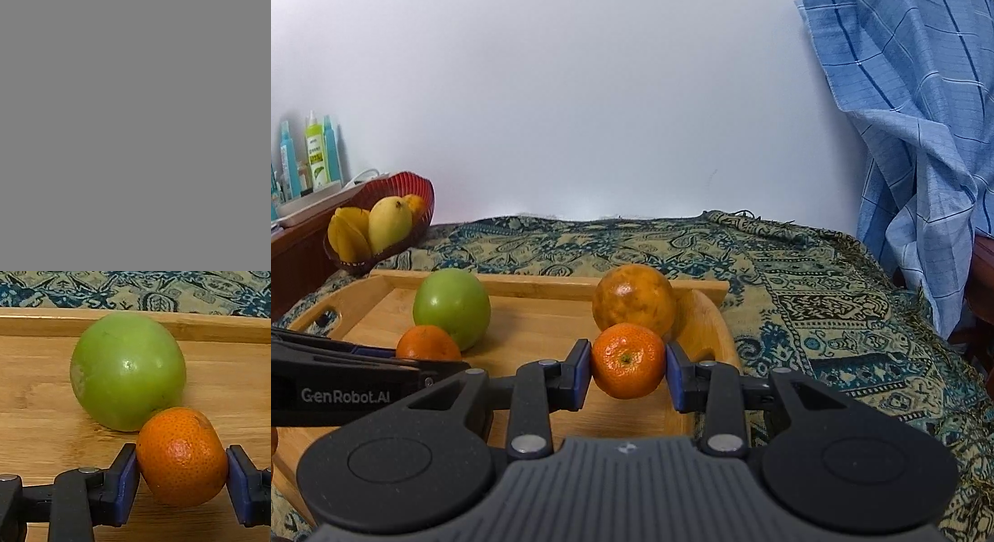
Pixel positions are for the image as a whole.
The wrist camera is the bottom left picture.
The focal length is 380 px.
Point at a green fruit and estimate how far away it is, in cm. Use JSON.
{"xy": [129, 369], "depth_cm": 17.2}
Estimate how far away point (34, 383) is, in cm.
21.7
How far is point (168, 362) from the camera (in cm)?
18.1
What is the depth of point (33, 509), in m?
0.09
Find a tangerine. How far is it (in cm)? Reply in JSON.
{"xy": [182, 458], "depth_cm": 13.1}
